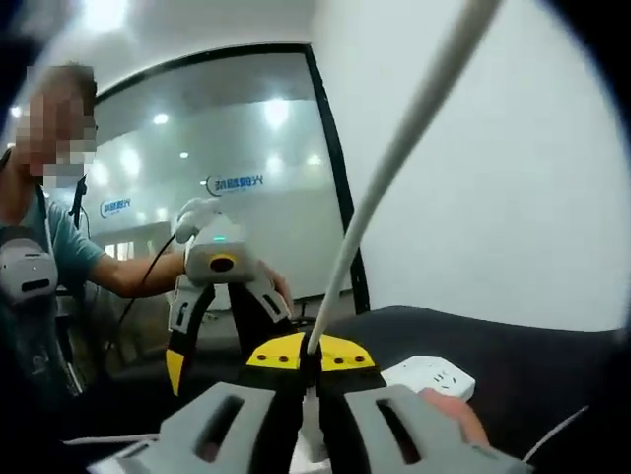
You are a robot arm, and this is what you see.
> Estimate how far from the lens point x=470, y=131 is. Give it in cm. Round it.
Point x=470, y=131 sits about 26 centimetres away.
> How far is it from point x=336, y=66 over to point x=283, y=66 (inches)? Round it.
Straight line: 17 inches.
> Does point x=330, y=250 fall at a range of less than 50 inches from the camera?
yes
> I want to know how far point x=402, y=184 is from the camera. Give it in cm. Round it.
The depth is 51 centimetres.
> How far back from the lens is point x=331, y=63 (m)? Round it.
Looks like 0.76 metres.
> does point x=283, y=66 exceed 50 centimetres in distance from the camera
yes
